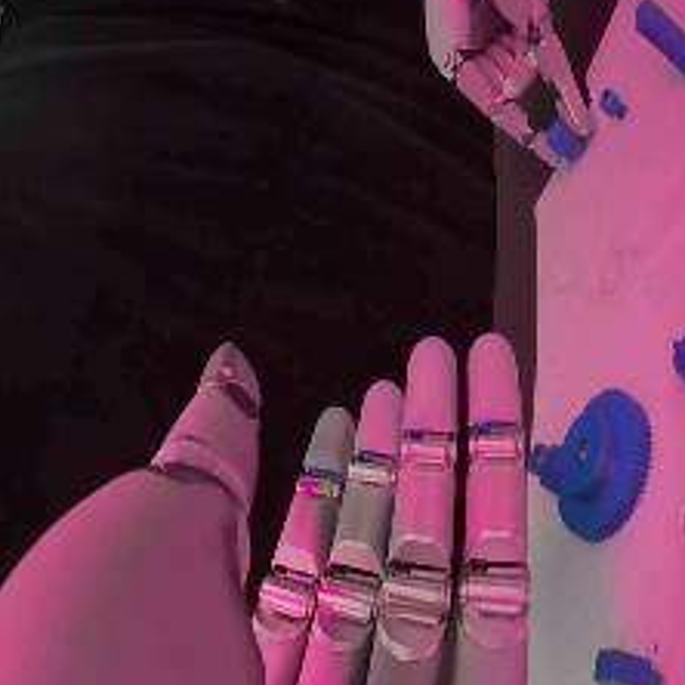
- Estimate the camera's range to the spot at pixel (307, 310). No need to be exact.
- 27 inches.
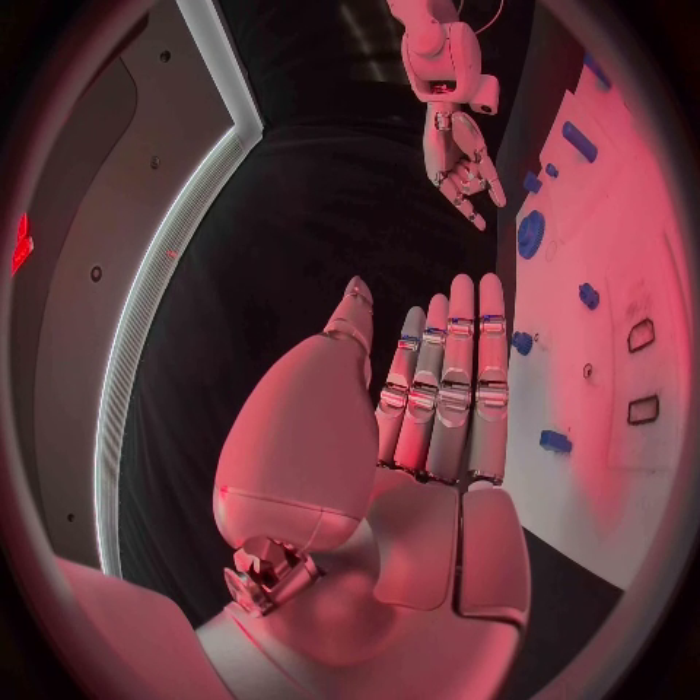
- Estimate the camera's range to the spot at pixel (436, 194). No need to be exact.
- 27 inches.
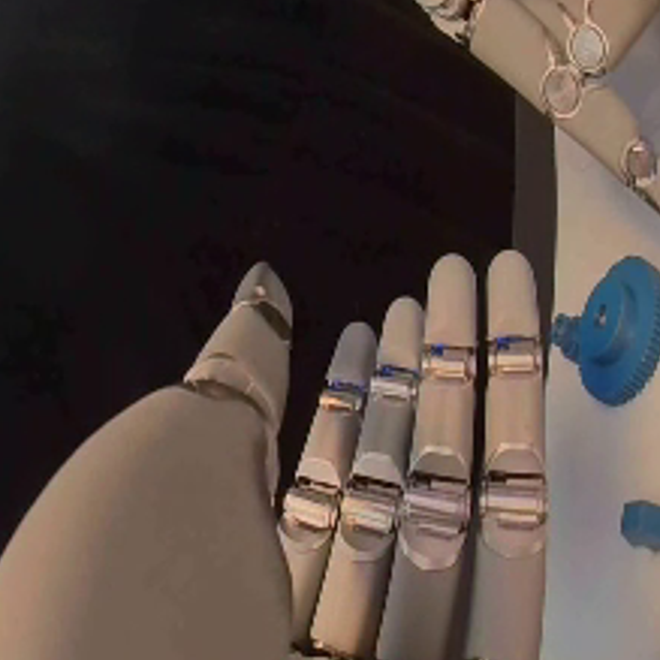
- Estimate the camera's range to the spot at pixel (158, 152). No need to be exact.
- 27 inches.
